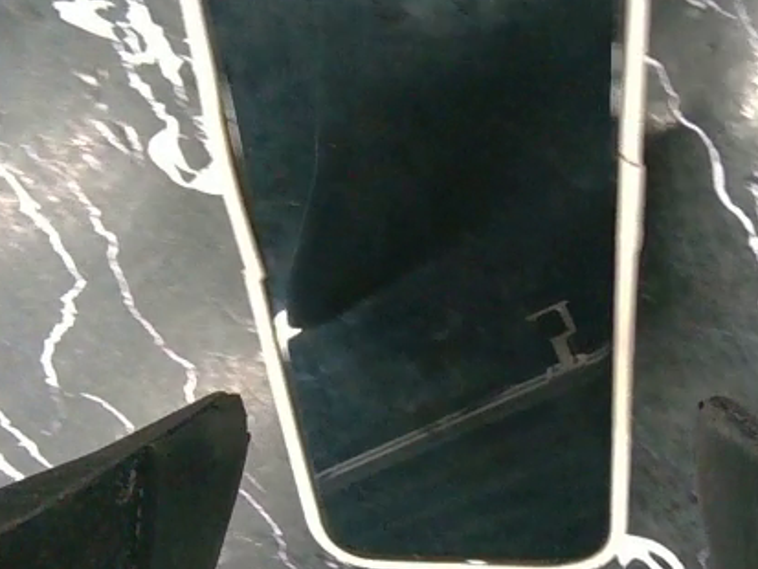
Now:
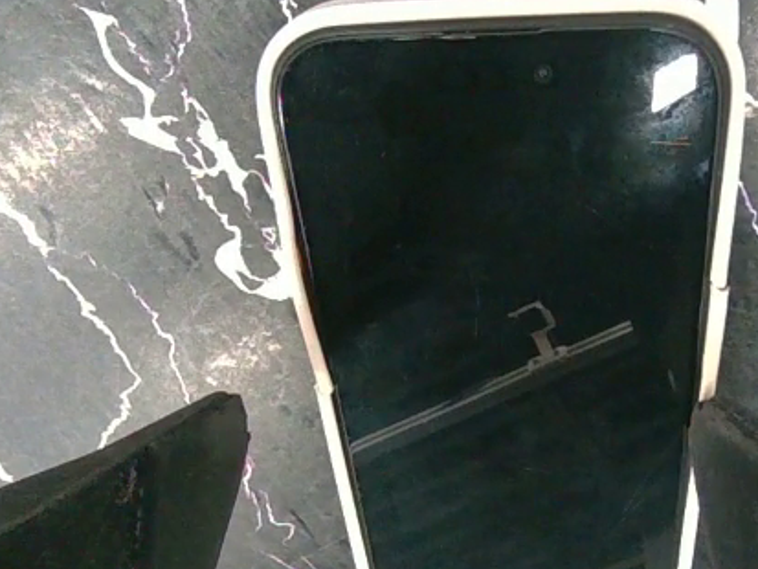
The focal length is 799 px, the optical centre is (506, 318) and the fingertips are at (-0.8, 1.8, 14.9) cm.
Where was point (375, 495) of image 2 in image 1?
[310, 393]
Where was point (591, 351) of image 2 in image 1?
[513, 236]
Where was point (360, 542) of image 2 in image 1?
[299, 451]
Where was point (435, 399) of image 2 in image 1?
[367, 293]
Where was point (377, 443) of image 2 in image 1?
[311, 341]
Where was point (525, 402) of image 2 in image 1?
[454, 294]
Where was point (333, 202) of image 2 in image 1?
[254, 76]
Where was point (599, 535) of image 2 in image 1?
[533, 438]
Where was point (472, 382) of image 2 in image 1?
[399, 271]
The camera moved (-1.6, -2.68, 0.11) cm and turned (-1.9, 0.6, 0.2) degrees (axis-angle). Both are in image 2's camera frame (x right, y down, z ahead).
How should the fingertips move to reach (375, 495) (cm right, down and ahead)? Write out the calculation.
Same point in image 1: (310, 393)
Lens distortion: small
With the camera's turn undone = (310, 393) rotated by (1.9, -0.6, -0.2) degrees = (302, 367)
Parallax in y = 367 − 495 = -128 px
Pixels from centre = 367 − 318 = 49 px
Depth = (focal length × move down − pixels from centre × move ahead) ÷ parallax = (799 × (-2.68) − 49 × 0.11) ÷ (-128) = (-2141.32 − 5.39) ÷ (-128) = -2146.71 ÷ (-128) = 16.8 cm
Right of the camera = (x − centre x) × depth ÷ focal length = (375 − 506) × 16.8 ÷ 799 = -2.8 cm
Down from the camera = (y − centre y) × depth ÷ focal length = (495 − 318) × 16.8 ÷ 799 = 3.7 cm
From the fingertips = (right, down, depth) − fingertips = (-2.8, 3.7, 16.8) − (-0.8, 1.8, 14.9) = (-2.0, 1.9, 1.9) cm
Would the fingertips close on that exact spot? no
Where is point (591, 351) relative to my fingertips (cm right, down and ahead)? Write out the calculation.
Same point in image 1: (513, 236)
Lens distortion: small
With the camera's turn undone = (513, 236) rotated by (1.9, -0.6, -0.2) degrees = (504, 209)
Parallax in y = 209 − 351 = -142 px
Pixels from centre = 209 − 318 = -109 px
Depth = (focal length × move down − pixels from centre × move ahead) ÷ parallax = (799 × (-2.68) − (-109) × 0.11) ÷ (-142) = (-2141.32 − (-11.99)) ÷ (-142) = -2129.33 ÷ (-142) = 15.0 cm
Right of the camera = (x − centre x) × depth ÷ focal length = (591 − 506) × 15.0 ÷ 799 = 1.6 cm
Down from the camera = (y − centre y) × depth ÷ focal length = (351 − 318) × 15.0 ÷ 799 = 0.6 cm
From the fingertips = (right, down, depth) − fingertips = (1.6, 0.6, 15.0) − (-0.8, 1.8, 14.9) = (2.4, -1.2, 0.1) cm
Would the fingertips close on that exact spot? maybe
